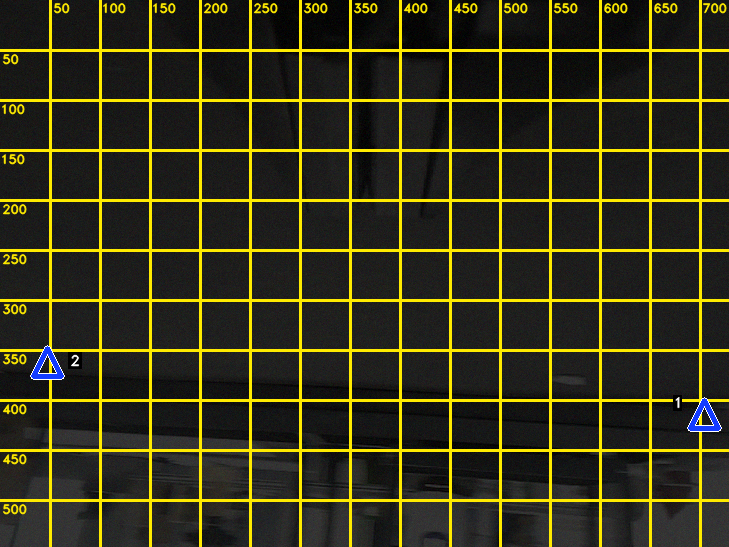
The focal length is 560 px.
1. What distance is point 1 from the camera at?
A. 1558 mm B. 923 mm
B
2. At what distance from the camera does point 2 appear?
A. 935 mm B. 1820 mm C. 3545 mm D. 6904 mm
A
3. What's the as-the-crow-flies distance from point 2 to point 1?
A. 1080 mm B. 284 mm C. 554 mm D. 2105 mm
A
